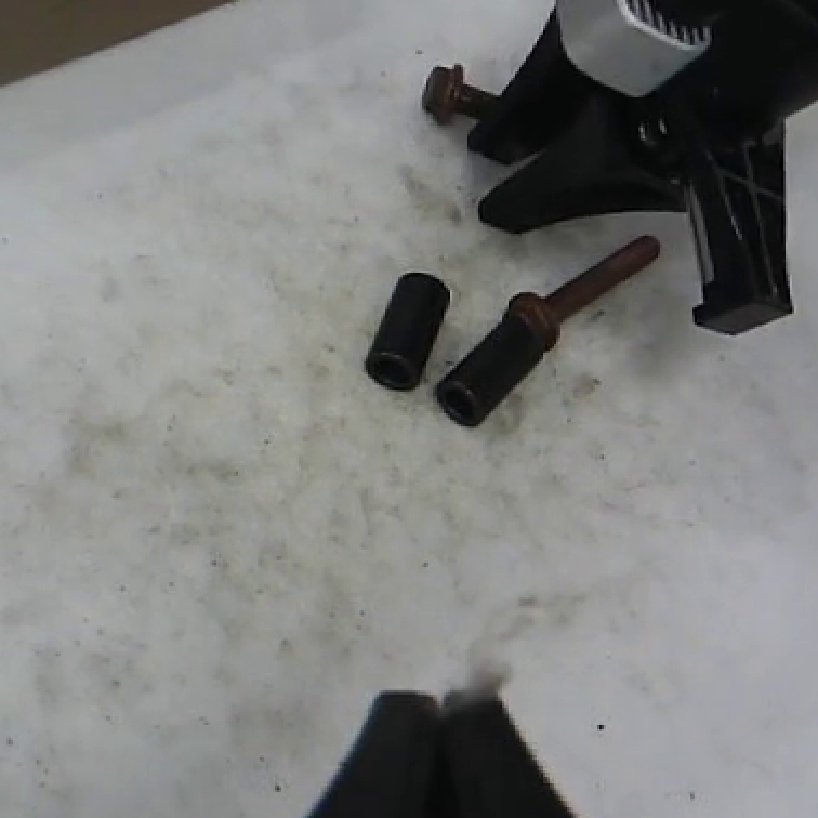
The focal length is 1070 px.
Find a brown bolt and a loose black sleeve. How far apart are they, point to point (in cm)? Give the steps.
Brown bolt: pixel (602, 273), depth ~ 36.1 cm
Loose black sleeve: pixel (401, 334), depth ~ 31.9 cm
Difference across the image ~ 7.2 cm
Depth difference = 36.1 - 31.9 = 4.2 cm
Distance = sqrt(difference across the image**2 + depth difference**2) = sqrt(7.2**2 + 4.2**2) = 8.3 cm
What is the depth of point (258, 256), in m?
0.334
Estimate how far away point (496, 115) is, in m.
0.355
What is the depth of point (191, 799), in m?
0.264
